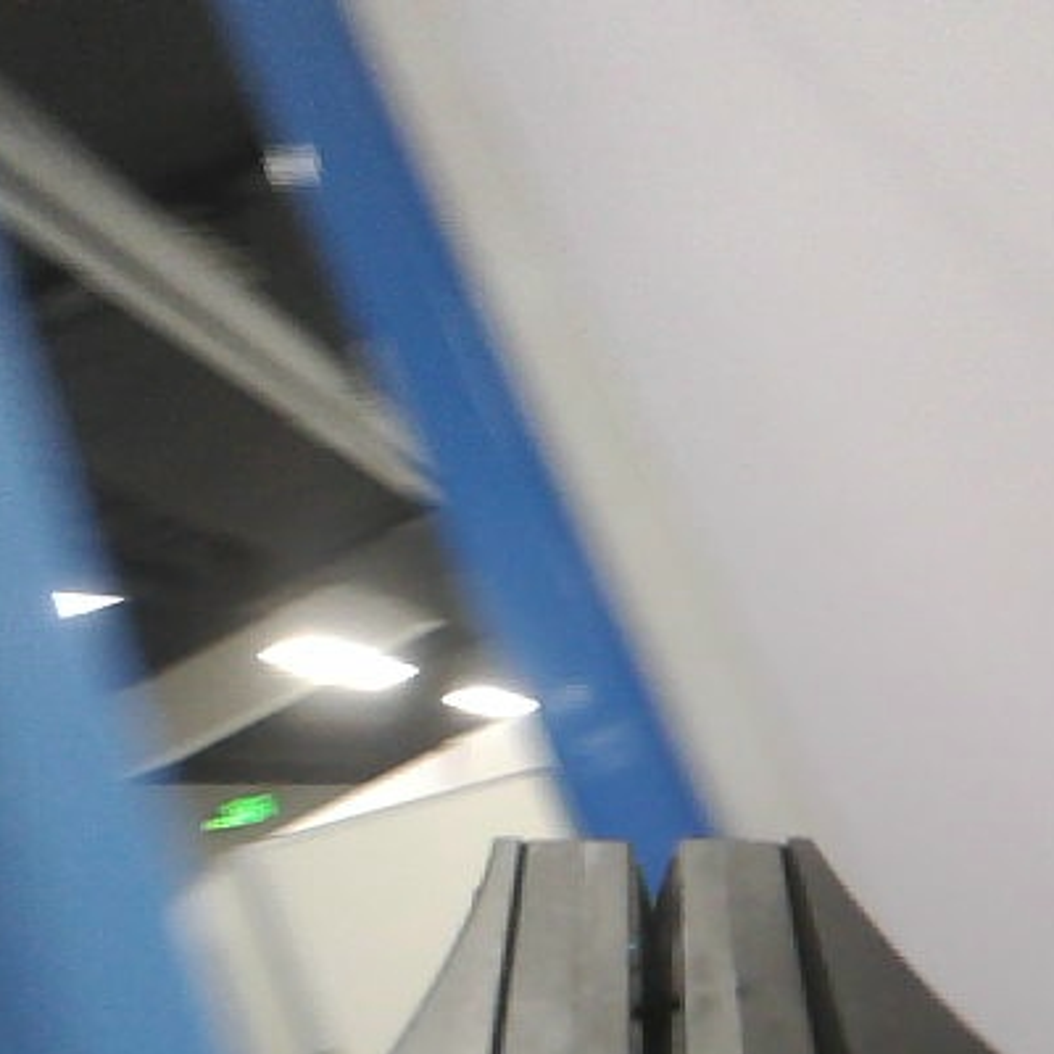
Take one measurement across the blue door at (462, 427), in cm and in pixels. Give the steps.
Actual size ≈ 4.8 cm
Edge pixels: (425, 444), (519, 402)
Size in pixels = √((519 - 425)² + (444 - 402)²) = 103 px
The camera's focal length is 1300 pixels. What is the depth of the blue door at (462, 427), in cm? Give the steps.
Distance from the camera = focal length · actual size / size in pixels = 1300 · 4.8 / 103 = 60.6 cm
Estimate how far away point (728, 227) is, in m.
0.615
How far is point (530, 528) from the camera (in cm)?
56.9
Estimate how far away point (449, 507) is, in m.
0.577
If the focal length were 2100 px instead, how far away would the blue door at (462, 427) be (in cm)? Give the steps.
Distance from the camera = focal length · actual size / size in pixels = 2100 · 4.8 / 103 = 97.9 cm
